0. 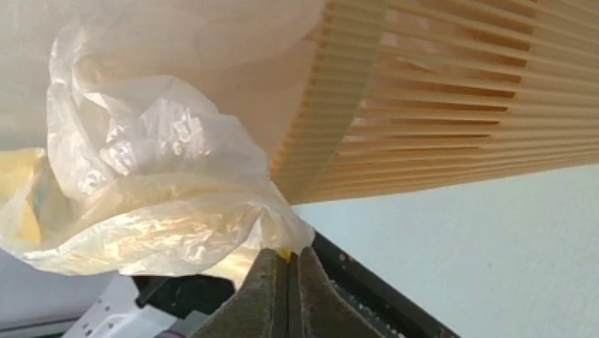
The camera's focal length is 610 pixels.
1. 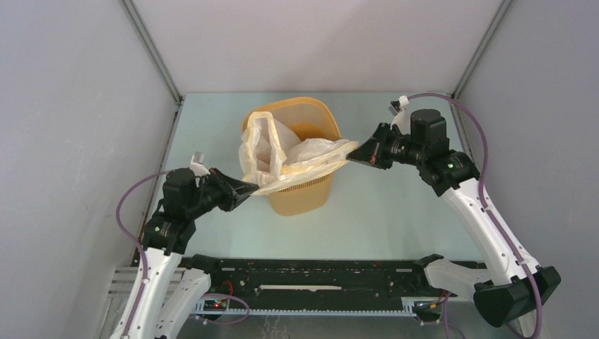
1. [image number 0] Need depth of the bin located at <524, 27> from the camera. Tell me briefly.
20.7 cm from the camera.
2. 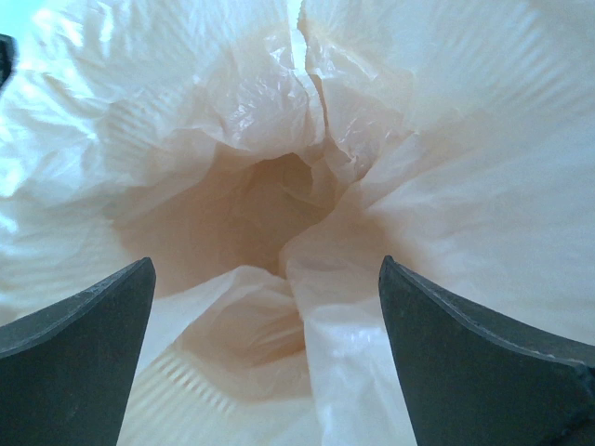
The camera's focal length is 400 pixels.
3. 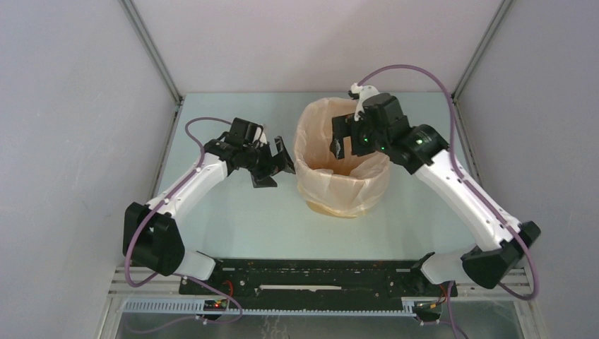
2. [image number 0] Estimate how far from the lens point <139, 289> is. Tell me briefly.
57.3 cm from the camera.
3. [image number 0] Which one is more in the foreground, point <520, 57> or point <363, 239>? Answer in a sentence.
It's point <520, 57>.
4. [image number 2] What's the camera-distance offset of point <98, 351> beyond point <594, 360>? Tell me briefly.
About 3.1 cm further away.
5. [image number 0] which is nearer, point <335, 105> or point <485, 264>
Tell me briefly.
Point <335, 105>, I think.
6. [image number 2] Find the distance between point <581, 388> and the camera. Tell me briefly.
Maybe 5.6 cm.
